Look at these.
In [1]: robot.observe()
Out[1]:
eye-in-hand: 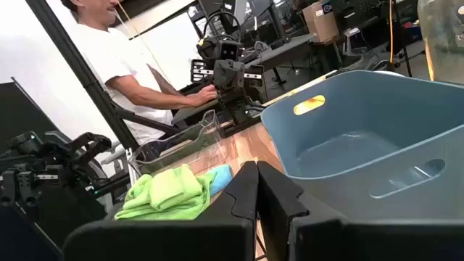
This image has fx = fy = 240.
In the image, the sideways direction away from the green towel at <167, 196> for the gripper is right.
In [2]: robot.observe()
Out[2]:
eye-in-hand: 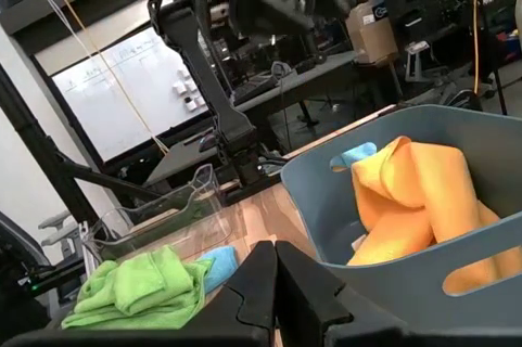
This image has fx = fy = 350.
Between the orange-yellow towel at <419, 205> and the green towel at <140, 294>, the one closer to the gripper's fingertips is the orange-yellow towel.
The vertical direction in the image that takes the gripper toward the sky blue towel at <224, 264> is down.
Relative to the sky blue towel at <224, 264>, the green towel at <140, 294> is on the left in the image.
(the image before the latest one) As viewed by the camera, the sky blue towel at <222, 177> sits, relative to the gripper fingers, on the left.
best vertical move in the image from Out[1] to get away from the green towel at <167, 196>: up
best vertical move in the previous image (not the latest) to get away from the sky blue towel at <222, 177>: up
